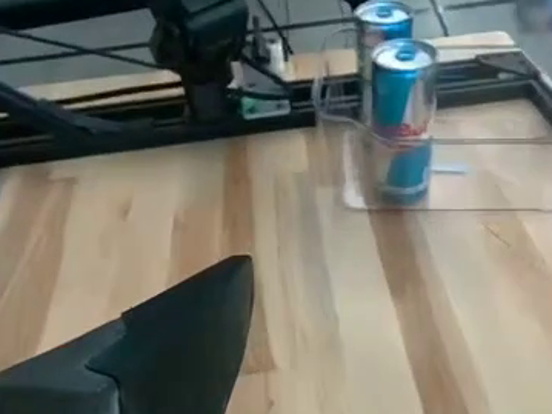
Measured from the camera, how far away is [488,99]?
55.3 centimetres

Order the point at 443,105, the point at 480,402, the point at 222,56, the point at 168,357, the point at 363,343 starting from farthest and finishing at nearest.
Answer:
1. the point at 443,105
2. the point at 222,56
3. the point at 363,343
4. the point at 480,402
5. the point at 168,357

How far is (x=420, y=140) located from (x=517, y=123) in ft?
0.641

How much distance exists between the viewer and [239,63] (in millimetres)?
616

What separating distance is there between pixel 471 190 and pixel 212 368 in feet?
1.353

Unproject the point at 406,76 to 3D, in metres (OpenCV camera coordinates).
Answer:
(0.099, -0.099, 0.362)

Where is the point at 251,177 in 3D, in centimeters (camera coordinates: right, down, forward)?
(-2.2, -3.0, 51.2)

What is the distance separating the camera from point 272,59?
0.637 m

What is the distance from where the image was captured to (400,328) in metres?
0.357

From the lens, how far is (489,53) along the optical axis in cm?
59.4

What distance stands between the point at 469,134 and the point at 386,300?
0.238m

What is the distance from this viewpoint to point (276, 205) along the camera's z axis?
476mm

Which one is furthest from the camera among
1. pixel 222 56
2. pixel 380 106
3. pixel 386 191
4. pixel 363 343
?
pixel 222 56

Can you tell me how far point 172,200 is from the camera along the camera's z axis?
0.502 m

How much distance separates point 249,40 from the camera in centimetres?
67.8

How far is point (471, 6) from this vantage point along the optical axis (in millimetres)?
2709

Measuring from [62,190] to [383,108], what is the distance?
33.9 centimetres

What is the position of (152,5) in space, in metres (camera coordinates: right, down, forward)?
(-0.113, -0.190, 0.489)

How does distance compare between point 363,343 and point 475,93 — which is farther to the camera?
point 475,93

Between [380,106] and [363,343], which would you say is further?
[380,106]

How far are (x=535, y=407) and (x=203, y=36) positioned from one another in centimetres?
41.1

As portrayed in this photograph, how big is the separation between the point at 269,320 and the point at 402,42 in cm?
24.3

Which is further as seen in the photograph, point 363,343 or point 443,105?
point 443,105
